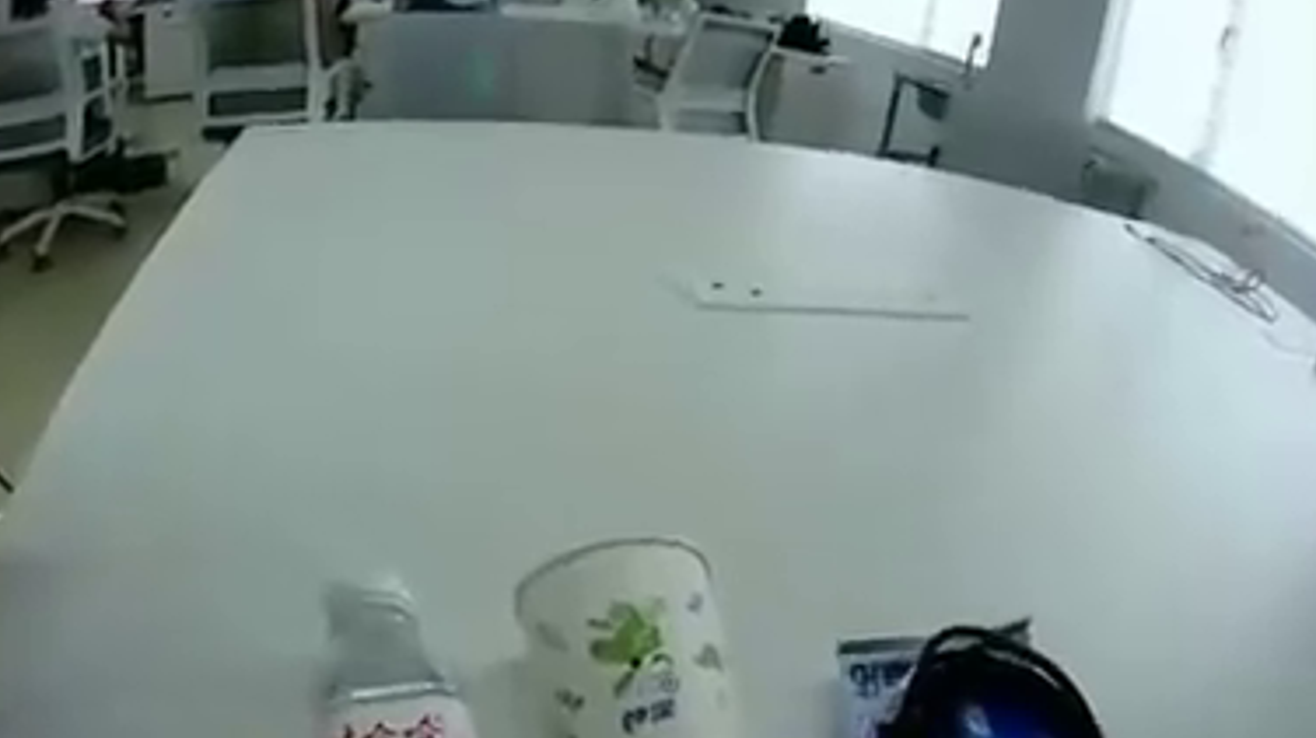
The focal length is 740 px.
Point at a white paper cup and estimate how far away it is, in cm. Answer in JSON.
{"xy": [614, 617], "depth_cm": 22.9}
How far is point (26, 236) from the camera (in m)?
2.499
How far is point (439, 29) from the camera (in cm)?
103.0
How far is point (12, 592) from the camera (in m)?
0.261
